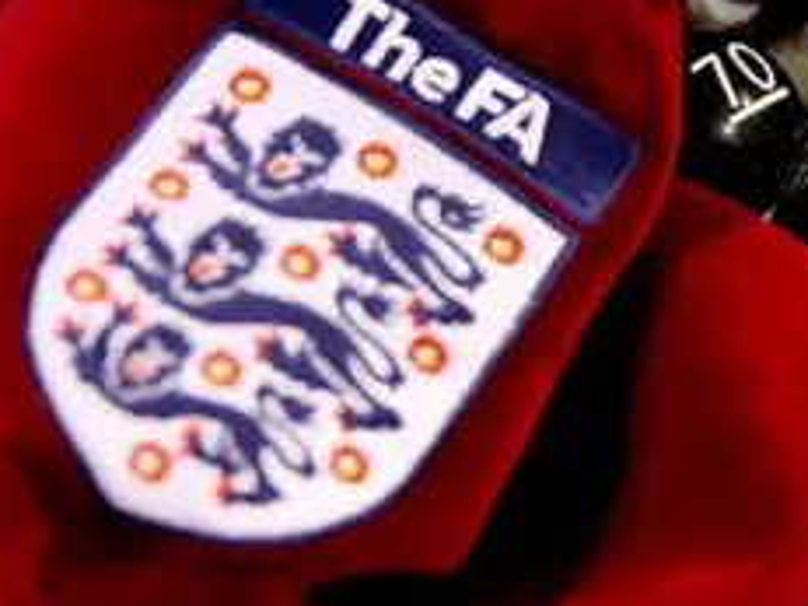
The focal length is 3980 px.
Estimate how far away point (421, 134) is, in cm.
61.6
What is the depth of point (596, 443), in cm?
63.9
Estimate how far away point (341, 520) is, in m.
0.602
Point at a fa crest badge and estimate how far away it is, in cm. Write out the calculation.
Pixel: (288, 285)
Edges: (106, 495), (484, 54)
Size in the image = √((484 - 106)² + (495 - 54)²) = 581 px
Actual size ≈ 8.9 cm
Distance = focal length · actual size / size in the image = 3980 · 8.9 / 581 = 61.0 cm
